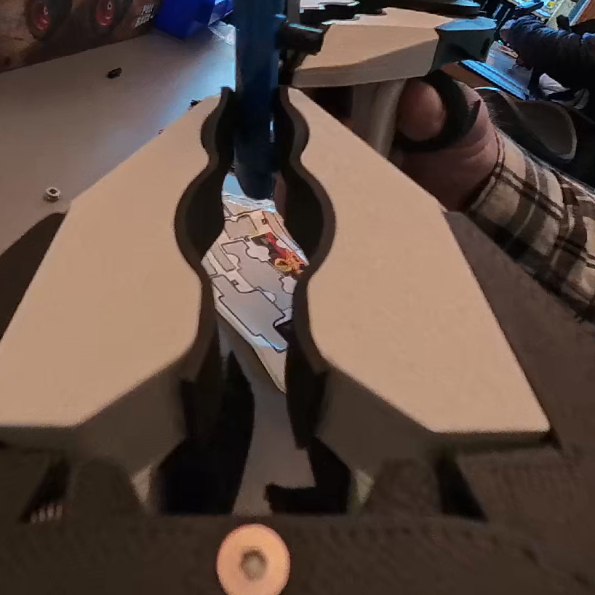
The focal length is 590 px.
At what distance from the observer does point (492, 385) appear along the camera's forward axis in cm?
7.4

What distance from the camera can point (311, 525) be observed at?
0.06 metres

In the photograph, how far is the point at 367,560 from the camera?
0.186 feet

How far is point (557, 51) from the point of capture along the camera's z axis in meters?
1.66

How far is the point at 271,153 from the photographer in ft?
0.45

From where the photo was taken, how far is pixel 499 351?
0.253 ft

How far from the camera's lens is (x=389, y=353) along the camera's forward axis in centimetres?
7.6

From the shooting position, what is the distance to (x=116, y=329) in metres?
0.08
